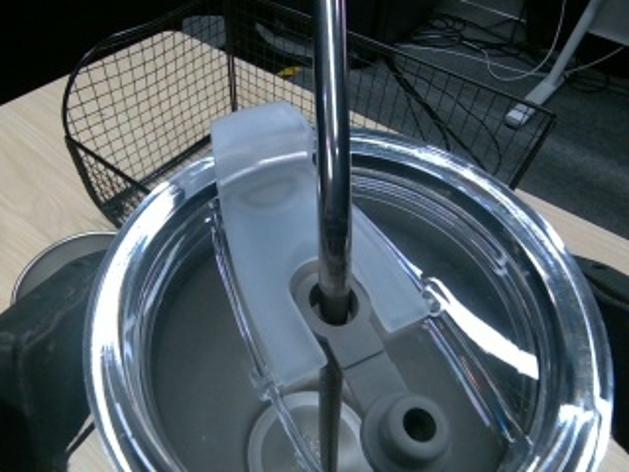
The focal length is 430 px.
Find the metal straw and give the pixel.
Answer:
(329, 148)

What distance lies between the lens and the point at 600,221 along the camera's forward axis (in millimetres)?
1371

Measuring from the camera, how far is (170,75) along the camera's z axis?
596 mm

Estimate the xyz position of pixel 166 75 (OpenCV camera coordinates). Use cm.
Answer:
(-20.9, -22.6, 59.0)

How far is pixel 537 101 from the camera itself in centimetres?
171.1

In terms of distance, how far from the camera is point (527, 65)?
189.7 cm

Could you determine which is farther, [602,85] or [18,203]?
[602,85]

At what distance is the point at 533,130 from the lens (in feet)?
5.410

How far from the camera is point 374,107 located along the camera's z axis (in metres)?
1.613

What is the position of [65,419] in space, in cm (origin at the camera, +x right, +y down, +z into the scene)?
(-3.7, 2.7, 6.1)

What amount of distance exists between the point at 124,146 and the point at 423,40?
5.983 feet

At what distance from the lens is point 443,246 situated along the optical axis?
93mm

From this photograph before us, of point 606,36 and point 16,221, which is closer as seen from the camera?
point 16,221

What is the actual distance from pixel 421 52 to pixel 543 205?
1626 mm

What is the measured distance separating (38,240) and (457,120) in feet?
5.069

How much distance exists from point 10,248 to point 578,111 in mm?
1967

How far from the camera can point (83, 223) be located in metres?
0.416

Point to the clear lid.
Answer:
(348,325)

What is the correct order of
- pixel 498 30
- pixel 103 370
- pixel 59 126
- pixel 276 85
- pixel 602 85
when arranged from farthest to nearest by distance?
pixel 498 30, pixel 602 85, pixel 276 85, pixel 59 126, pixel 103 370
